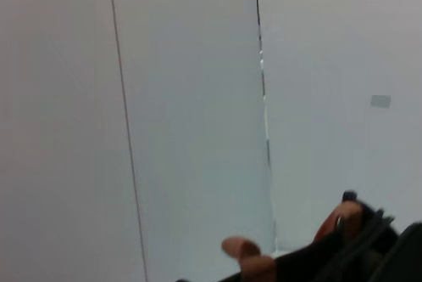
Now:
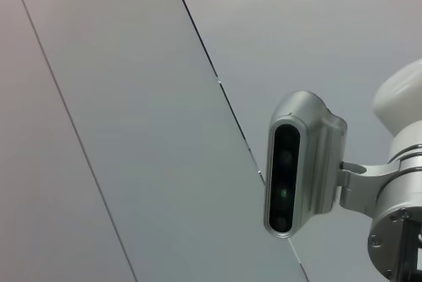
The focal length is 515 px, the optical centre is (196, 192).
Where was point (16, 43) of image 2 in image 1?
out of view
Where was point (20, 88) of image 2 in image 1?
out of view
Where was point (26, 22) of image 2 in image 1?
out of view
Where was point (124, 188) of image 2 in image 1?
[136, 0]
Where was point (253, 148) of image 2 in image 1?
[264, 10]
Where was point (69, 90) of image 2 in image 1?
out of view
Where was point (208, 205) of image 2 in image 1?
[206, 50]
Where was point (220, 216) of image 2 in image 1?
[214, 66]
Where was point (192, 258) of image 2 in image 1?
[178, 96]
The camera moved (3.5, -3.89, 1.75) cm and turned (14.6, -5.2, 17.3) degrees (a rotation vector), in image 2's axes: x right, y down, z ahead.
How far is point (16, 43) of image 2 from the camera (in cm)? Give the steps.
In image 1: out of view, so can't triangulate
Estimated depth: about 59.5 cm
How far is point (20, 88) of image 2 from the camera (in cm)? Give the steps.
In image 1: out of view, so can't triangulate
Estimated depth: about 57.6 cm
